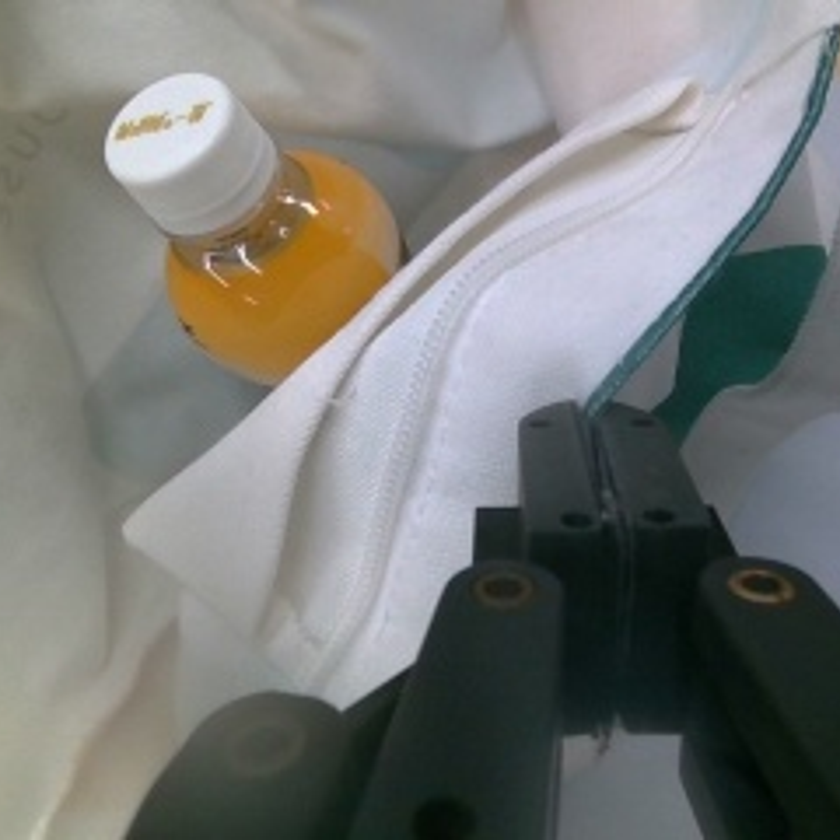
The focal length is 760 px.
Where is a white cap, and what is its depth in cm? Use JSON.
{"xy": [190, 148], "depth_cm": 14.7}
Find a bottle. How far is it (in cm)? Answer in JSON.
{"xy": [274, 218], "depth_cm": 16.6}
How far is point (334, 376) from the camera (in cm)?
10.8
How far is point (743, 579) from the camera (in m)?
0.070
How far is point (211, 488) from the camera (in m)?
0.117
